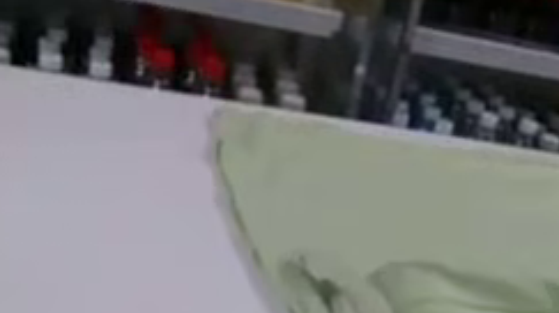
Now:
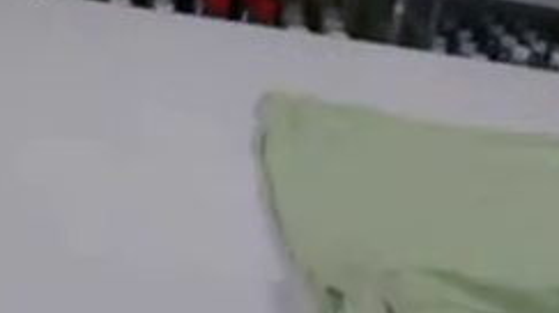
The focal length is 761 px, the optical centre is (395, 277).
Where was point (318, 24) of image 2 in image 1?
[271, 86]
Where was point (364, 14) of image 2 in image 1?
[321, 78]
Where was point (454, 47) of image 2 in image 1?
[417, 112]
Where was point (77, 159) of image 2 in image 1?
out of view
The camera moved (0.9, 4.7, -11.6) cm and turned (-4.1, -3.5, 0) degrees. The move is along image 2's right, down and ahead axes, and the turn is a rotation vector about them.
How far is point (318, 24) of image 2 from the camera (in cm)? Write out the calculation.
In image 1: (271, 86)
Lens distortion: small
Corrected for the turn = (271, 86) rotated by (4.1, 3.5, 0) degrees = (316, 29)
Disparity in y = 29 - 24 = 5 px, too small to triangulate
Estimated depth: about 136.2 cm
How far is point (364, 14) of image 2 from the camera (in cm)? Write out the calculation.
In image 1: (321, 78)
Lens distortion: small
Corrected for the turn = (321, 78) rotated by (4.1, 3.5, 0) degrees = (367, 20)
Disparity in y = 20 - 14 = 6 px, too small to triangulate
Estimated depth: about 132.1 cm
